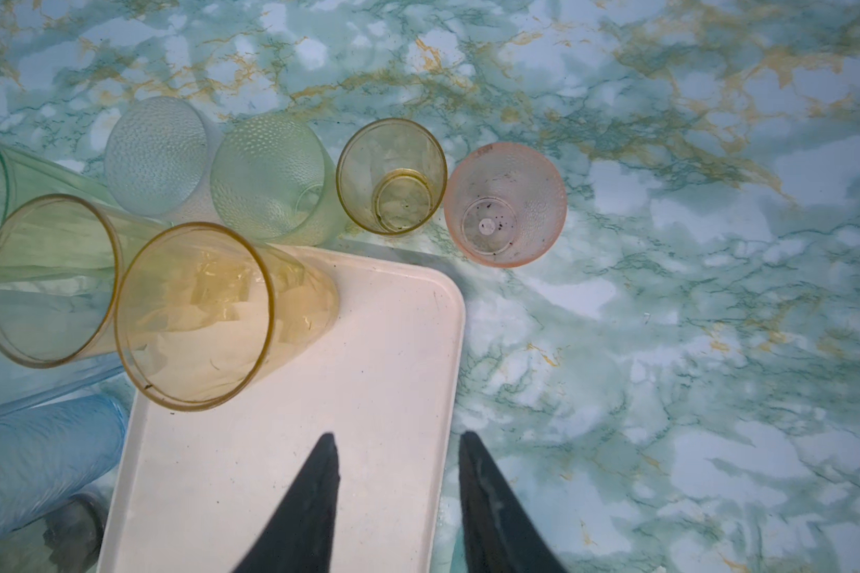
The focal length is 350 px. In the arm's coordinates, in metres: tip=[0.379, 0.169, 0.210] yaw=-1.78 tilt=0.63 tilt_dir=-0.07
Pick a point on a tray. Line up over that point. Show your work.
Tray: at (210, 465)
Where the gripper would land: (414, 360)
Error right in the picture ≈ -0.177 m
Error up in the picture ≈ -0.086 m
Picture right, in the arm's axes = (cos(yaw), sin(yaw)) = (cos(-1.78), sin(-1.78)) = (-0.208, -0.978)
Picture up, in the arm's axes = (-sin(yaw), cos(yaw)) = (0.978, -0.208)
Move = error right * picture right + error up * picture up = -0.177 * (-0.208, -0.978) + (-0.086) * (0.978, -0.208) = (-0.047, 0.191) m
Goal = tip + move = (0.379, 0.169) + (-0.047, 0.191) = (0.332, 0.360) m
Length of the move = sqrt((-0.047)^2 + 0.191^2) = 0.197 m
Lined up to begin with (within 0.02 m)? 0.197 >= 0.02, so no
